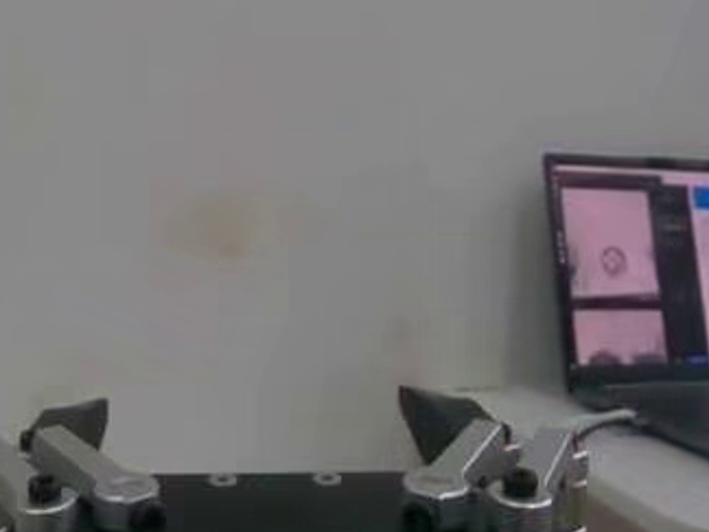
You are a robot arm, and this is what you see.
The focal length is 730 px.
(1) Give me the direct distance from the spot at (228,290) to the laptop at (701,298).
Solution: Around 49.9 centimeters.
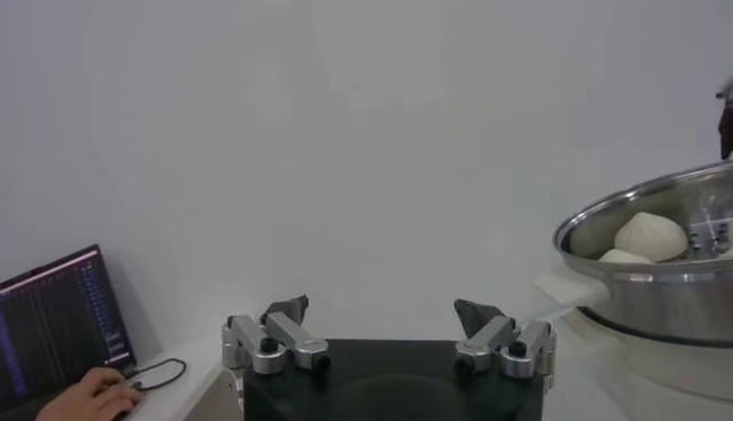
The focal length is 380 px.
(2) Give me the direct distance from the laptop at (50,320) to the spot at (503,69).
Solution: Around 98.2 centimeters.
